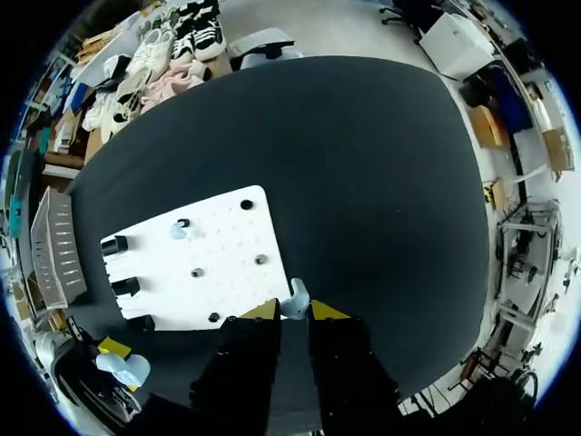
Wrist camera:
Tell me the distance between the camera and the spot at 428,255.
1. 13.2 inches 2. 3.8 inches 3. 5.8 inches 4. 8.7 inches
4.
Report the depth value at the spot at 215,277.
1. 15.8 inches 2. 31.0 inches 3. 8.1 inches
3.
Please estimate how far the spot at 285,92 lies from the spot at 428,255.
1. 6.6 inches 2. 11.6 inches 3. 2.1 inches 4. 3.8 inches
2.
What's the depth of the spot at 382,168 in this frame?
1. 8.3 inches 2. 5.2 inches
1.
